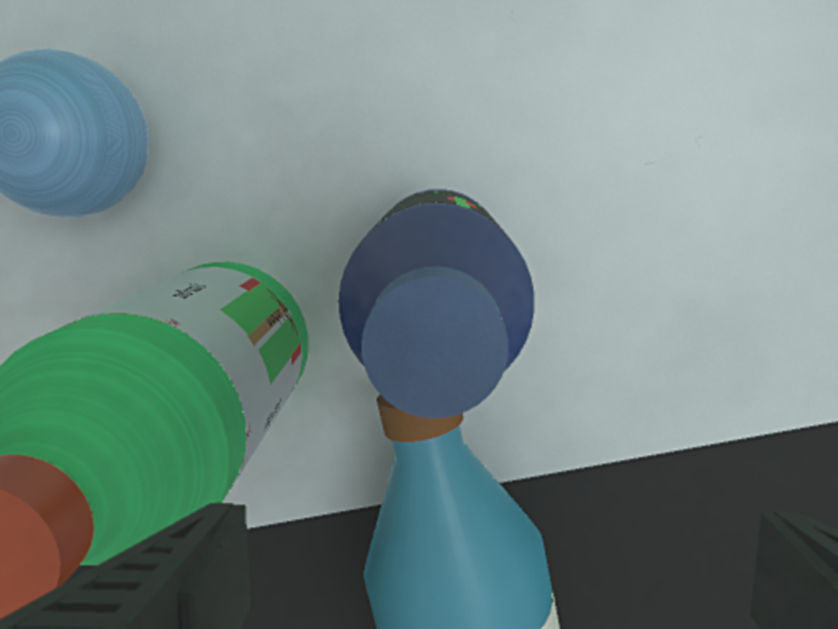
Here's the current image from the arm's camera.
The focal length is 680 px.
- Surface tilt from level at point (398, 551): 46°
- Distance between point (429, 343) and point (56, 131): 15.1 centimeters
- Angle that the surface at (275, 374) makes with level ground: 90°
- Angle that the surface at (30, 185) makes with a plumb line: 54°
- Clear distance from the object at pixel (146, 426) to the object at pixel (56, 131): 3.2 centimeters
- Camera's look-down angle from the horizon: 77°
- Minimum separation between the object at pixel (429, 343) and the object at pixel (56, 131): 8.5 centimeters
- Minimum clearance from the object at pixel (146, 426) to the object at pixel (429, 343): 3.5 centimeters
